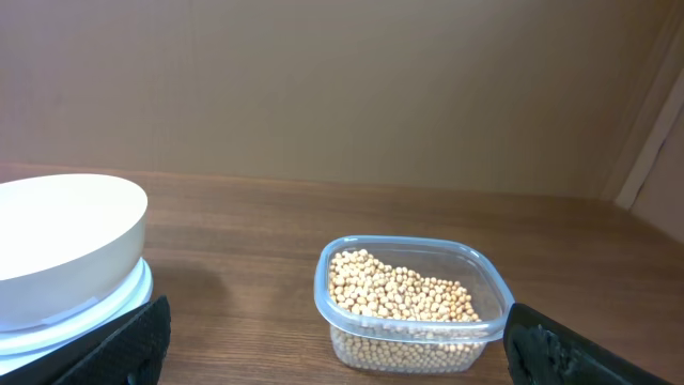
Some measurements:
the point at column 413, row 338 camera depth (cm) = 24
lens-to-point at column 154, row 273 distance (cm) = 38
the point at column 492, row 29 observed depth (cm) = 53
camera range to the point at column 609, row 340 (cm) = 34
